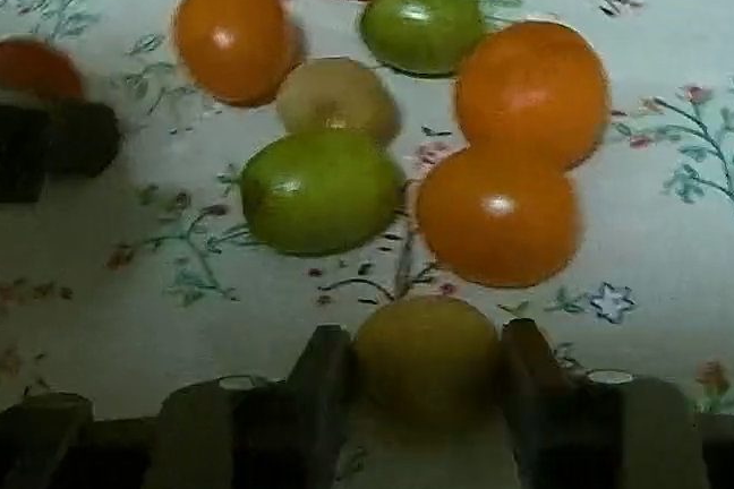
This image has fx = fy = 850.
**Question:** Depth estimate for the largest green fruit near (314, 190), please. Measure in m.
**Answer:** 0.179

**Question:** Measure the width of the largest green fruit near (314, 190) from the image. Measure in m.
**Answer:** 0.036

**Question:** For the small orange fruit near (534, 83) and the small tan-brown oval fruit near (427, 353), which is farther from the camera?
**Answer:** small orange fruit

